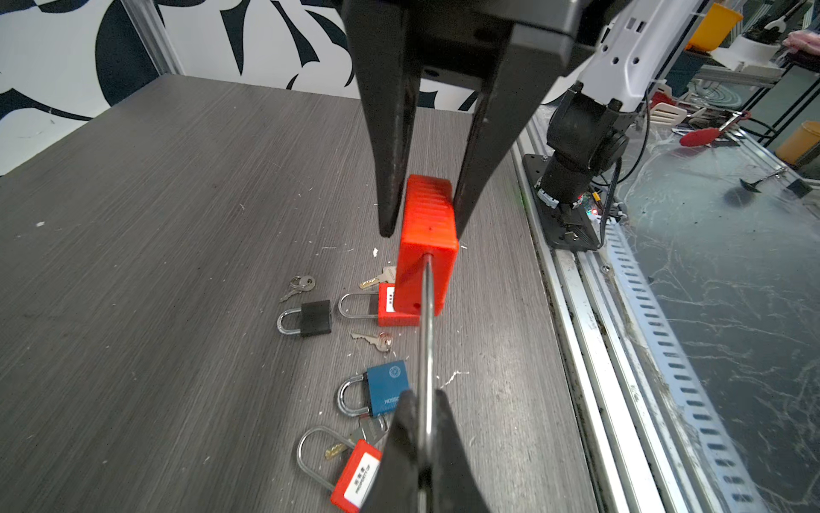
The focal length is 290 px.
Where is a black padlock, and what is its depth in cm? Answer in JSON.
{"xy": [314, 319], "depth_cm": 28.4}
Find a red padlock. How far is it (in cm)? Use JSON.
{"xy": [348, 494], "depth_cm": 19.8}
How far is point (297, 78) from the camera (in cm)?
64.5
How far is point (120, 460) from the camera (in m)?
0.213
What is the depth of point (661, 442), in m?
0.254
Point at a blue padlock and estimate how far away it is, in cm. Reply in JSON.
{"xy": [385, 381], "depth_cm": 25.1}
